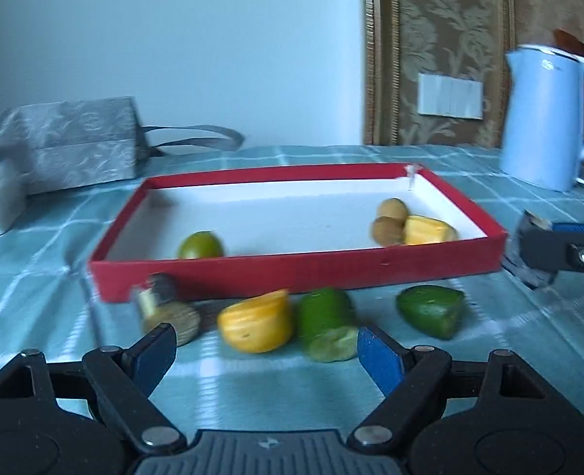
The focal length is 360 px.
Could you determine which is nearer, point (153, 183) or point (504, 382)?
point (504, 382)

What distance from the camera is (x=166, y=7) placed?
2.015 feet

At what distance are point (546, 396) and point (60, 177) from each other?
1.757 ft

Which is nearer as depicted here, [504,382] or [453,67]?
[504,382]

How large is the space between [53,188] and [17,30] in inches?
20.31

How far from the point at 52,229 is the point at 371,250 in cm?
33.2

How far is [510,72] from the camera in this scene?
0.70 metres

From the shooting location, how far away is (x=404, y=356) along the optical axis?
0.10 meters

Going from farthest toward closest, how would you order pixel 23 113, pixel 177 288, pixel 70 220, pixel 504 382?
pixel 23 113
pixel 70 220
pixel 177 288
pixel 504 382

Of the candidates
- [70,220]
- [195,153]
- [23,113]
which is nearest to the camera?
[70,220]

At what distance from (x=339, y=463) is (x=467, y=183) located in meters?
0.50

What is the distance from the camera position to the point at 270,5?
0.65 meters

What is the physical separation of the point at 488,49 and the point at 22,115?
3.080 ft

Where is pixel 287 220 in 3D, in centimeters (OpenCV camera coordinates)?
(-0.4, -1.7, 35.0)

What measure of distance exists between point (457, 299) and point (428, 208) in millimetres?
198

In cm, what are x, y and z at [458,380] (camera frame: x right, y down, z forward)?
(4.9, 4.1, 9.1)

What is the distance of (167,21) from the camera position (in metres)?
0.63

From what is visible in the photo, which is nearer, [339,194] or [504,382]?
[504,382]

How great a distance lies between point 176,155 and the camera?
0.59 metres

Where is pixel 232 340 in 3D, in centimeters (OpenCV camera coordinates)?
(-3.3, 5.7, 19.3)

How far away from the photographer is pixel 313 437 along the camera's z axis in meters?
0.06

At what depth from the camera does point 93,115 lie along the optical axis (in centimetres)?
42.2

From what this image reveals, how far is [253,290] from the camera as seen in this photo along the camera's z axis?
0.778 feet
